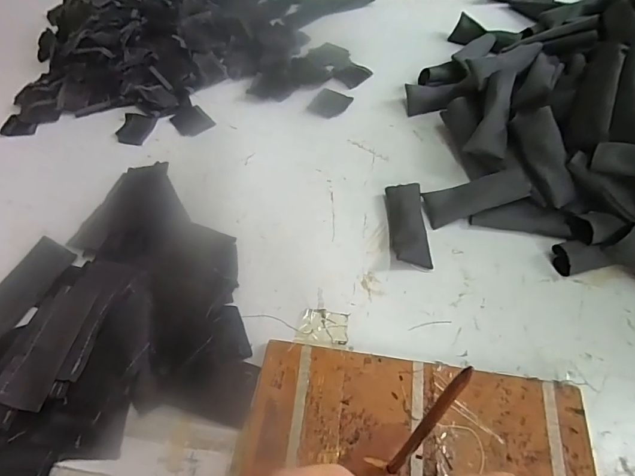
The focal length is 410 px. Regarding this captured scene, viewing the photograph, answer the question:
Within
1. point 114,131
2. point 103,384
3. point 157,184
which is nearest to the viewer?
point 103,384

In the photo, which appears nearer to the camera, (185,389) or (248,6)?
(185,389)

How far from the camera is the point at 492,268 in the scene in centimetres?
43.9

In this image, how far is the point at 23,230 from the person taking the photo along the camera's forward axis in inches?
18.64

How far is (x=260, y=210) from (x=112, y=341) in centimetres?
21.1

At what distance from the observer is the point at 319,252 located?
0.453 meters

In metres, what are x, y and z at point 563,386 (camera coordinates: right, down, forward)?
(0.210, 0.127, 0.362)

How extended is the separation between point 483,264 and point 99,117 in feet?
1.812

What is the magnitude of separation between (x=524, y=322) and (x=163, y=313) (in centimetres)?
34.5

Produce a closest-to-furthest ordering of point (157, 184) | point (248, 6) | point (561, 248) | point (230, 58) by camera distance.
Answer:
point (561, 248) < point (157, 184) < point (230, 58) < point (248, 6)

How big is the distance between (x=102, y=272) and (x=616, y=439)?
0.488m

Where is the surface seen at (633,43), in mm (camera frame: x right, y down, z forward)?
(303, -187, 409)

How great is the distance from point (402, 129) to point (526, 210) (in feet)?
0.625

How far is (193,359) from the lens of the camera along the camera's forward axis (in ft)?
1.210

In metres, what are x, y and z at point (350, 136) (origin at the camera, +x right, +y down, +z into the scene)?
(0.043, -0.137, 0.556)

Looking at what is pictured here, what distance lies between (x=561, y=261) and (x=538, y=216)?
0.202 feet

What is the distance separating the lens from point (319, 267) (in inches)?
17.41

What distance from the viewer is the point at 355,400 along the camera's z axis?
0.356 m

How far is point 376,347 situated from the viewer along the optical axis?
1.294 feet

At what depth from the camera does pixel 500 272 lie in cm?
43.7

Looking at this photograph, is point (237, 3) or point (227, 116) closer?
point (227, 116)

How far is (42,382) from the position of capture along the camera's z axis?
342mm

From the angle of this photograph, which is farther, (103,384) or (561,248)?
(561,248)
